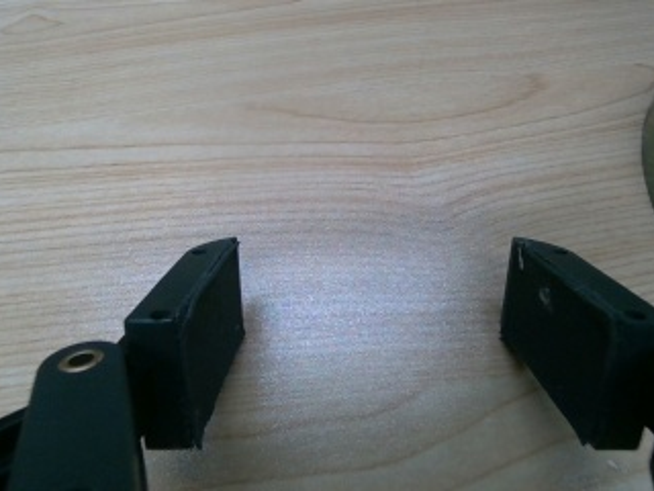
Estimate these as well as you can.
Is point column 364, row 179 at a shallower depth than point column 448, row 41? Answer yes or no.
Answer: yes
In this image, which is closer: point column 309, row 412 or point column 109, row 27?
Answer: Point column 309, row 412.
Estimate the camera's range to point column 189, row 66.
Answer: Depth: 15 cm.
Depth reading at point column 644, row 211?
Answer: About 12 cm.
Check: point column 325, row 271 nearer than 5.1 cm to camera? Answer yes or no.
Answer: no
